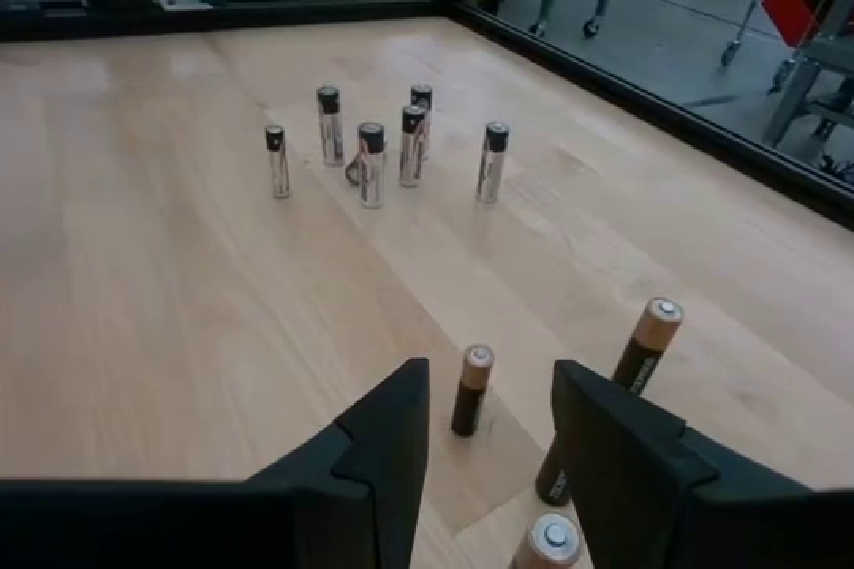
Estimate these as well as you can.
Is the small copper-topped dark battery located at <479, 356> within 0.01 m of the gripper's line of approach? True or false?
False.
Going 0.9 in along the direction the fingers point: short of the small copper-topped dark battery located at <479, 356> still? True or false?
True.
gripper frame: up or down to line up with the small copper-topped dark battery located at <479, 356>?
Down.
